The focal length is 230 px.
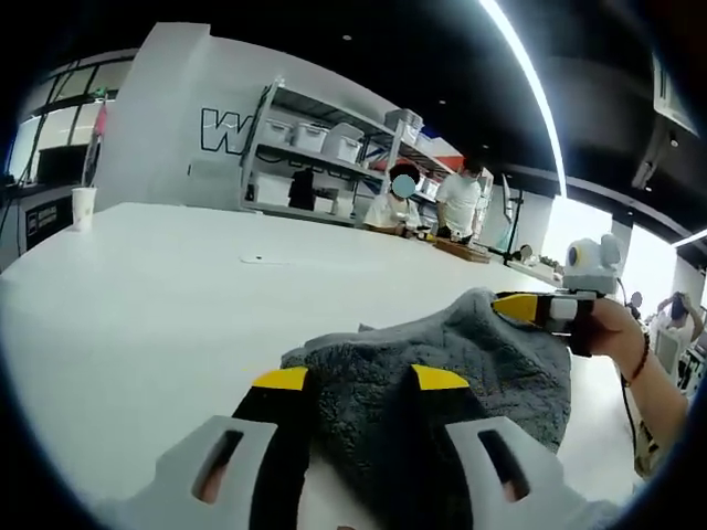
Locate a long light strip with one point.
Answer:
[528,70]

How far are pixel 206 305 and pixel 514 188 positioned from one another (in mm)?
6317

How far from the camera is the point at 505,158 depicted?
154.85 inches

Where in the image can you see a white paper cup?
(82, 210)

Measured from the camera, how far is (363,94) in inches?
102.42

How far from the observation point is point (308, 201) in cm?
236.7

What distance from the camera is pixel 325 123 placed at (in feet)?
7.793

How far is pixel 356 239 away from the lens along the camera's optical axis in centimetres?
86.7

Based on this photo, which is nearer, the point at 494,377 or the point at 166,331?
the point at 494,377

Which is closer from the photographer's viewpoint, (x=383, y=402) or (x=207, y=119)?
(x=383, y=402)

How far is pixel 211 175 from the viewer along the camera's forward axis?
1.494m

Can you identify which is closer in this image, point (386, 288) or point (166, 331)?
point (166, 331)

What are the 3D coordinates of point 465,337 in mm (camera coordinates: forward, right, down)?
(147, 76, 51)

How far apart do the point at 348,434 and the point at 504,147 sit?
5.019 meters

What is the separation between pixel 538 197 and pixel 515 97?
324.8 centimetres

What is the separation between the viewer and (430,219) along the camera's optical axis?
3.717m

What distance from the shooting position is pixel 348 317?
0.260 meters

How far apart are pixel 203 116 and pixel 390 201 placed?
209.5 centimetres

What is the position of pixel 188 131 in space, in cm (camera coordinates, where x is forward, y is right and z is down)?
(160.5, -170.7, -134.4)
